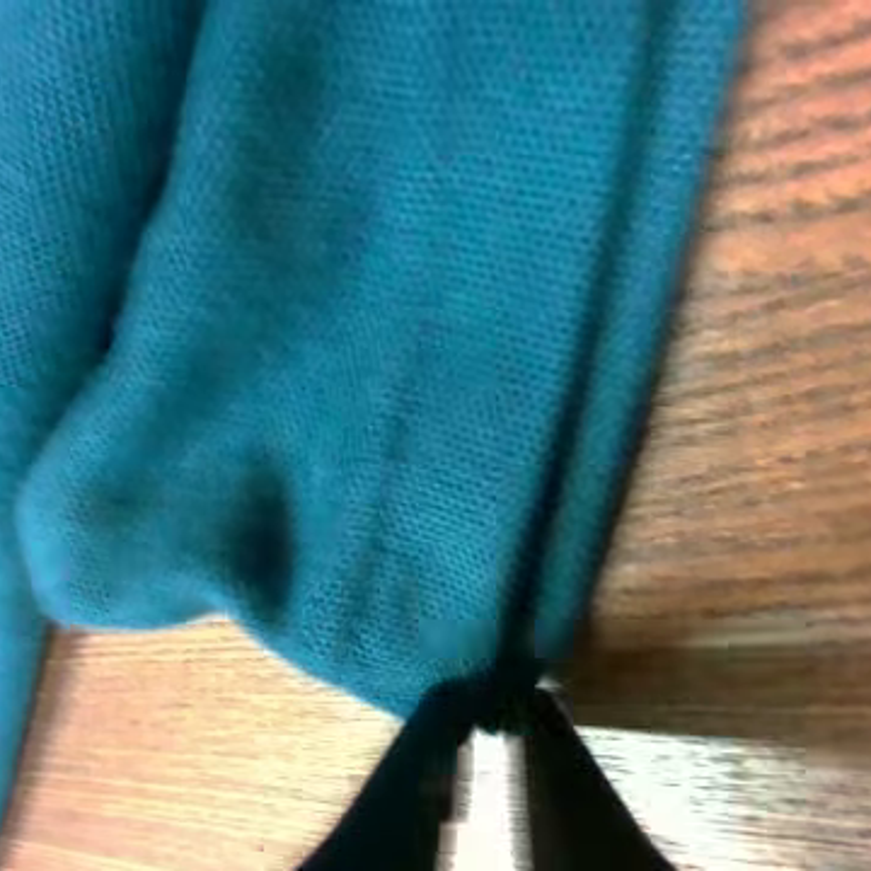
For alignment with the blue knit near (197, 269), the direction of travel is left.
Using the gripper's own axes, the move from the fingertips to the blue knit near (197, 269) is 1.3 inches left, 2.0 inches up and 0.6 inches forward.
